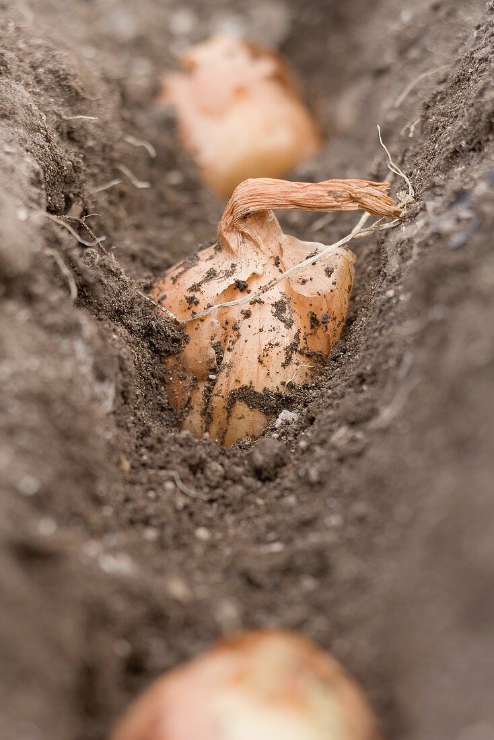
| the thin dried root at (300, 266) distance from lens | 12.5 cm |
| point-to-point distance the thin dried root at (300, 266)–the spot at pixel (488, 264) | 3.0 cm |
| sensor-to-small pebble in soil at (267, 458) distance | 11.6 cm |
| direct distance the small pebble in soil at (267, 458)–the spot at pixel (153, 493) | 1.4 cm |
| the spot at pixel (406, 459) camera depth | 10.0 cm |
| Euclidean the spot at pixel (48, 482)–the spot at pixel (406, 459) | 3.4 cm |
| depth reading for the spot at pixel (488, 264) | 10.1 cm |
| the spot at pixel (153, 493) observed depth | 11.1 cm |
